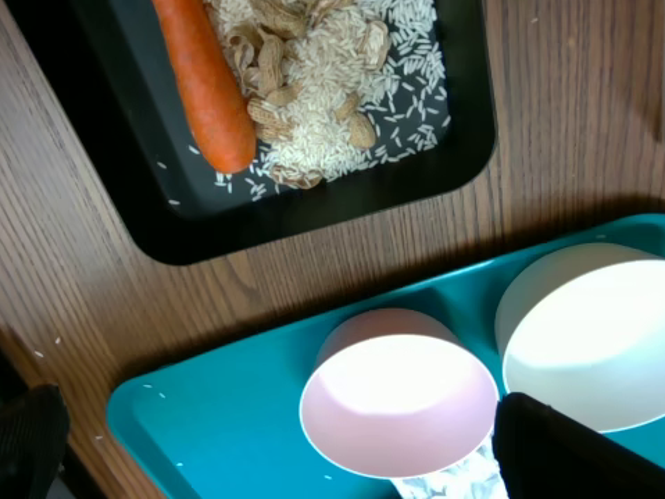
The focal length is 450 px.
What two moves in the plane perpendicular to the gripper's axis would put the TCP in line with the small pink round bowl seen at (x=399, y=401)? right by 8.5 cm / down by 16.8 cm
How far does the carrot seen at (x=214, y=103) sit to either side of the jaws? left by 3.2 cm
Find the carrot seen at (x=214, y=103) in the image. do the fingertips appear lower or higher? lower
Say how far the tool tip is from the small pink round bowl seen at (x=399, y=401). 25.5 cm
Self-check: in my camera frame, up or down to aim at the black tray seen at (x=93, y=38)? up
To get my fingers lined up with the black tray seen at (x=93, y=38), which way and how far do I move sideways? left by 9.5 cm
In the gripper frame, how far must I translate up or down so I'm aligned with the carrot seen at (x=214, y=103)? up by 4.0 cm
